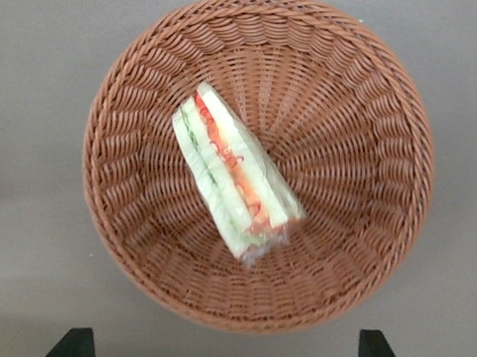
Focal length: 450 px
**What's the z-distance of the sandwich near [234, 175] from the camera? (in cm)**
About 33 cm

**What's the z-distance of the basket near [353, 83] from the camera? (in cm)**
About 39 cm

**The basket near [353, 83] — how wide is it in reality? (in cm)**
About 29 cm

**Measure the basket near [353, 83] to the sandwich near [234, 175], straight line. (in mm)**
About 143 mm

